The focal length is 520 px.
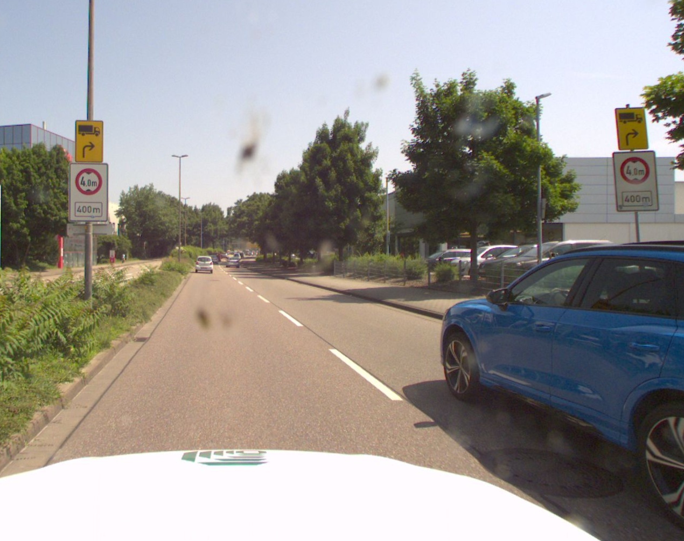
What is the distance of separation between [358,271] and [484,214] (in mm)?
12950

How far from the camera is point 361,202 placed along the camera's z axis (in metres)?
41.1

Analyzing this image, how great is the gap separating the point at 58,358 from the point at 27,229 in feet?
140

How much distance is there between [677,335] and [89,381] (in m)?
5.54

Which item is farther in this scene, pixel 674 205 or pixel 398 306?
pixel 674 205

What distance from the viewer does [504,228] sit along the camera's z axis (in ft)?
66.0

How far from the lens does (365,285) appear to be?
25207 mm

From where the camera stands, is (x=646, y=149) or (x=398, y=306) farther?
(x=398, y=306)

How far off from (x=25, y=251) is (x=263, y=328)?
4732 centimetres

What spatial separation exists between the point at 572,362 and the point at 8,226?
4715cm

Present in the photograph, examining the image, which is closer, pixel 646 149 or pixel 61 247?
pixel 646 149

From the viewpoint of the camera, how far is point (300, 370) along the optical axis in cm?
703

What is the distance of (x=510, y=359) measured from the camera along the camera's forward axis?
5024mm

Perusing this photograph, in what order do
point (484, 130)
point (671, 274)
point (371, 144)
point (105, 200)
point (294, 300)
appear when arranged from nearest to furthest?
point (671, 274), point (105, 200), point (294, 300), point (484, 130), point (371, 144)

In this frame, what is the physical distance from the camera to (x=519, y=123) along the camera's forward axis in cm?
1978

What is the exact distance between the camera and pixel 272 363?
744 cm

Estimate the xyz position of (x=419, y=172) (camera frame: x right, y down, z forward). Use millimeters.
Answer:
(2681, -3671, 20855)

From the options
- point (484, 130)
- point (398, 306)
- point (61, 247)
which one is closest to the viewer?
point (398, 306)

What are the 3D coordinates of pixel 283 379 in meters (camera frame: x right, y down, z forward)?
(-0.77, 1.32, 6.48)

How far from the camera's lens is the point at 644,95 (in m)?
10.9

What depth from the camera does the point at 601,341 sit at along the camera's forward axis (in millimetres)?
3954

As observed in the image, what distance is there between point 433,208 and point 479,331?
15.2m

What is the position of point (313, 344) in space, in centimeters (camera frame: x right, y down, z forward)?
(-56, 124, 913)
